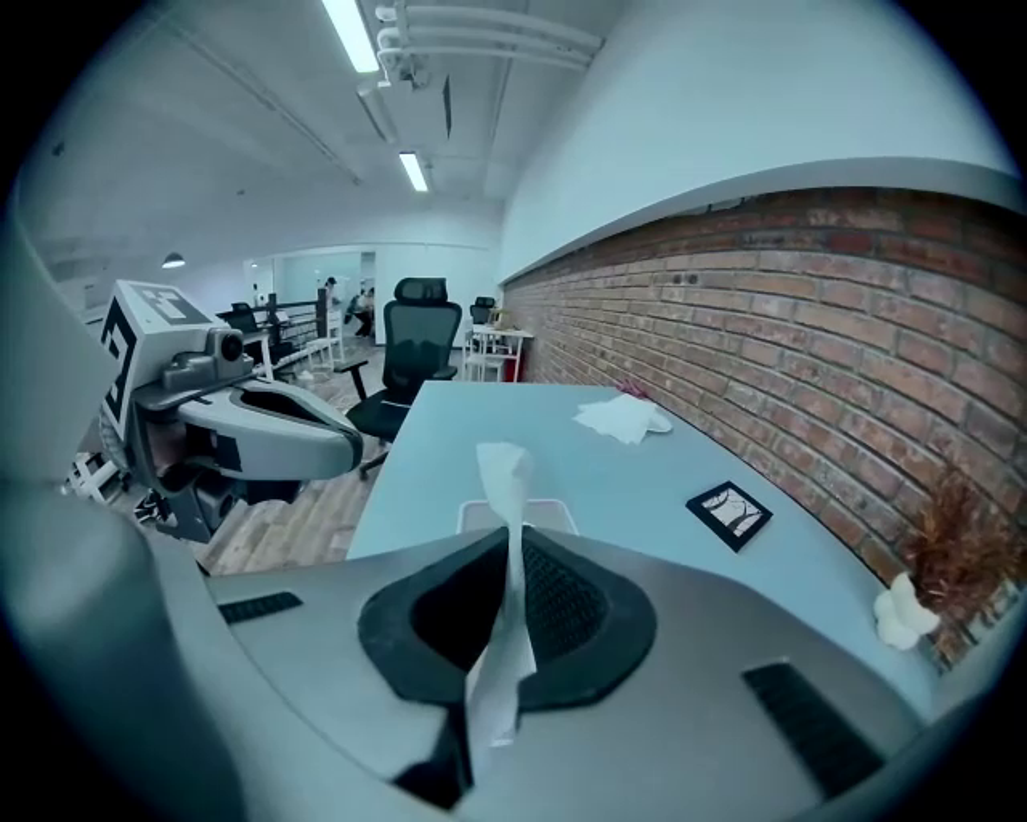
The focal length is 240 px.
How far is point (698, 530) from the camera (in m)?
0.290
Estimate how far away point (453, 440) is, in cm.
47.1
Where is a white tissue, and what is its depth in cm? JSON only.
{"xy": [621, 418], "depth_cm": 60.8}
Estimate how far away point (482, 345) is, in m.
2.669
